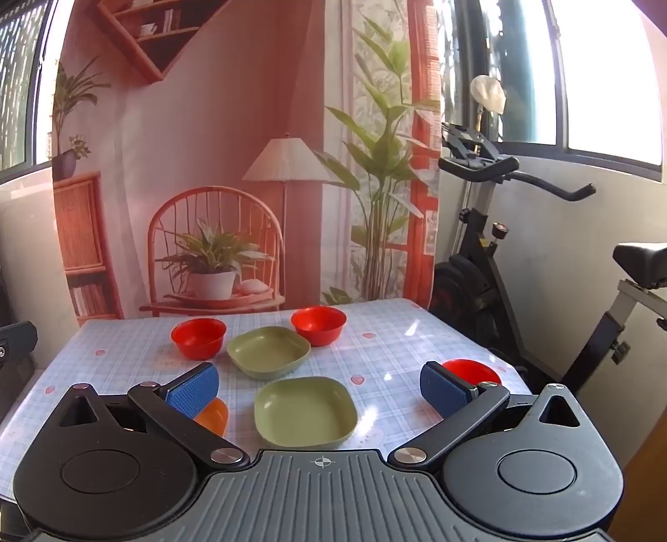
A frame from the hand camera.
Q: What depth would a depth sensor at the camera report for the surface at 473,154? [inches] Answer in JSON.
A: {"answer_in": 33.8}
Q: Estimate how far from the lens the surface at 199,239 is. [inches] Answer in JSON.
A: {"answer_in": 33.4}
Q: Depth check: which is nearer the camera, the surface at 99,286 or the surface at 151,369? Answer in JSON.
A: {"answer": "surface at 151,369"}
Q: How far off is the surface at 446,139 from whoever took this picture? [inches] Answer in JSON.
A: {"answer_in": 34.7}
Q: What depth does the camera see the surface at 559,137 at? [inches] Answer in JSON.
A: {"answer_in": 33.8}
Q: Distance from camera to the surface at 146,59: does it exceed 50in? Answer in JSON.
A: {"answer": false}
